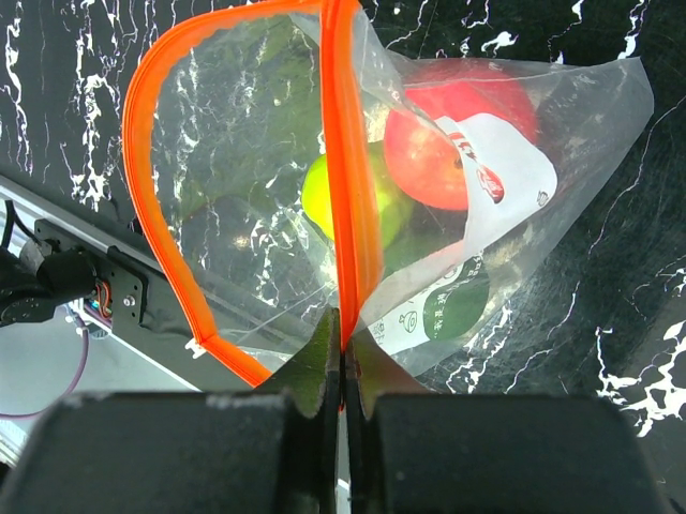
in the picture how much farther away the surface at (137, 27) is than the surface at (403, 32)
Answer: 9.8 centimeters
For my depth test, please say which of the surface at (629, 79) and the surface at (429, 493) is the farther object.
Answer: the surface at (629, 79)
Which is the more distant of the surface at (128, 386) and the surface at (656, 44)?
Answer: the surface at (128, 386)
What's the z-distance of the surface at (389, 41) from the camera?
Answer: 32.2 centimeters
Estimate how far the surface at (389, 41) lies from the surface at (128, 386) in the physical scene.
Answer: 55.1 centimeters
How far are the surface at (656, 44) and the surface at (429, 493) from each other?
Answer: 33.4 centimeters
